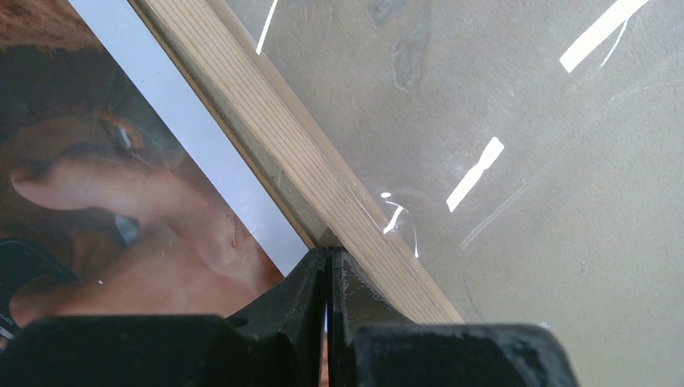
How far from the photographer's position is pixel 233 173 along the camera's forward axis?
0.455 feet

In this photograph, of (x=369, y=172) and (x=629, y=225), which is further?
(x=629, y=225)

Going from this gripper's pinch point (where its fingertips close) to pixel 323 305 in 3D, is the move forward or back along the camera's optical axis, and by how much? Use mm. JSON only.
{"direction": "back", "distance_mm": 30}

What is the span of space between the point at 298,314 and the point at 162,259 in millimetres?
94

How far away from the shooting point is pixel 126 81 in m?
0.125

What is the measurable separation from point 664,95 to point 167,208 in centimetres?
22.2

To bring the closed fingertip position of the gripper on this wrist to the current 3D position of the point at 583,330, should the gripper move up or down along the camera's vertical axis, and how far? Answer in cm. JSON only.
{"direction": "down", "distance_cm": 4.7}

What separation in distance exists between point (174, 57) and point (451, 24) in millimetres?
107

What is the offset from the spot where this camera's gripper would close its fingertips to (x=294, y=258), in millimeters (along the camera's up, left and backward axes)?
(-2, 15, -3)

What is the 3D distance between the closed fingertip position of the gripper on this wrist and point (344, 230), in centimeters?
1.2

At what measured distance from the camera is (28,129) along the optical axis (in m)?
0.126

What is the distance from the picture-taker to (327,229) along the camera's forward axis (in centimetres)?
15.1

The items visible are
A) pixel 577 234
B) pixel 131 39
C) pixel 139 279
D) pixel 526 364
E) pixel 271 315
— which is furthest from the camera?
pixel 577 234

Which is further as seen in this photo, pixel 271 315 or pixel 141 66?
pixel 141 66

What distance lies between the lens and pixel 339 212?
149mm

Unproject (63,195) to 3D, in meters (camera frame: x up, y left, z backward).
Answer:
(0.001, 0.111, -0.134)

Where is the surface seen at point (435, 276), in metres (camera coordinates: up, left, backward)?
(-0.038, -0.042, -0.165)

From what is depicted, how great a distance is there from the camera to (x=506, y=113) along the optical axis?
0.486 ft

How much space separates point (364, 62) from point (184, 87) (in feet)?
0.226

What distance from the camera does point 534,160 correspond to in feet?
0.510

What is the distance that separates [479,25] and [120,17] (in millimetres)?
133

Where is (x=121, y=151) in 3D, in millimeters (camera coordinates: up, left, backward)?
(18, 86, -131)

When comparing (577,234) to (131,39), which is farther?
(577,234)

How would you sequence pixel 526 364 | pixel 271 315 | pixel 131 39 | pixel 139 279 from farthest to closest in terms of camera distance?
pixel 139 279 > pixel 131 39 > pixel 271 315 > pixel 526 364

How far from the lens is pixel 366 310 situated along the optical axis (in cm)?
8.1

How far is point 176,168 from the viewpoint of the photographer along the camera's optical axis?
13.5cm

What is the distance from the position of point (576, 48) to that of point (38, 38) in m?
0.205
